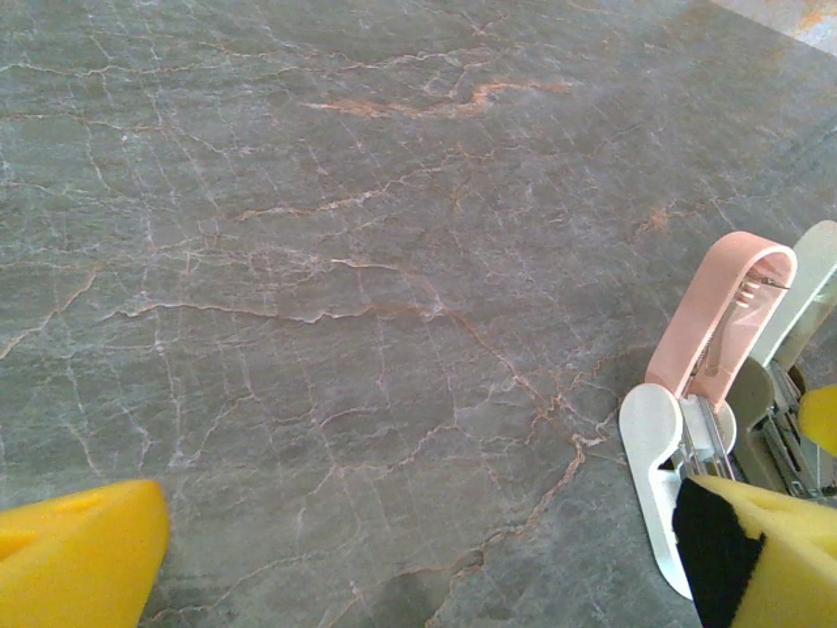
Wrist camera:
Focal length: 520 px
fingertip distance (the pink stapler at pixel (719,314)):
12 cm.
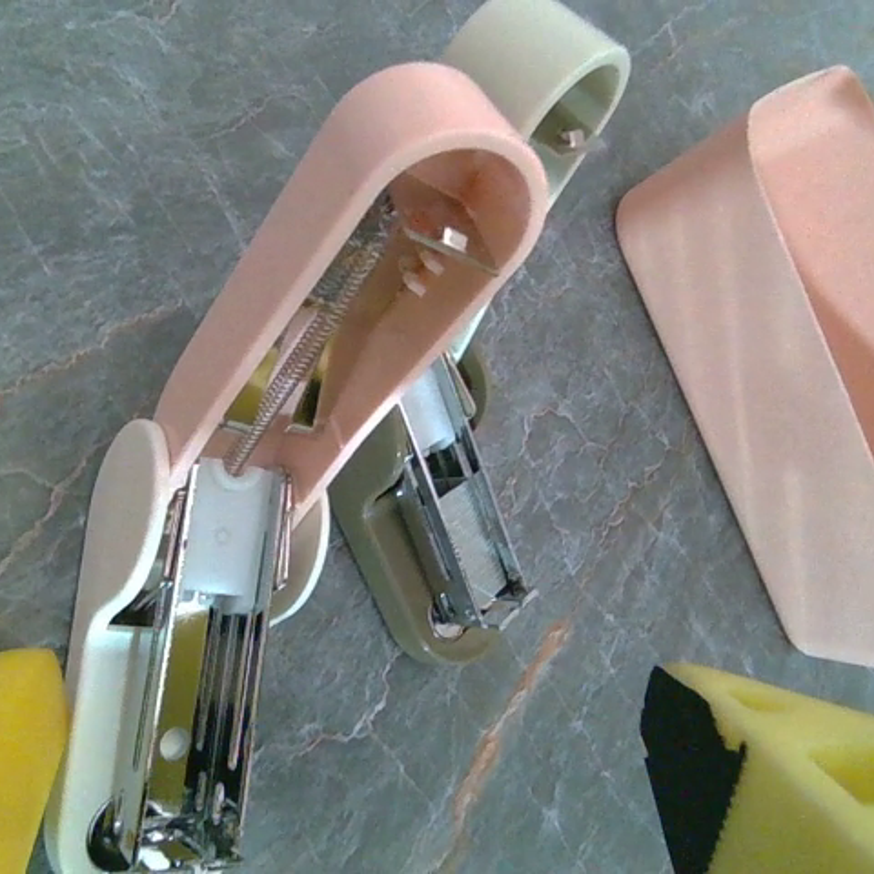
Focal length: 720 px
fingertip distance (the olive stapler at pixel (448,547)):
4 cm.
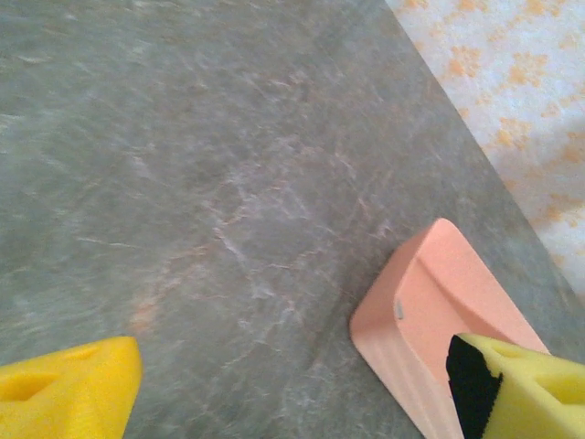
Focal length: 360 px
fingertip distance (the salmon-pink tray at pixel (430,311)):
23 cm.
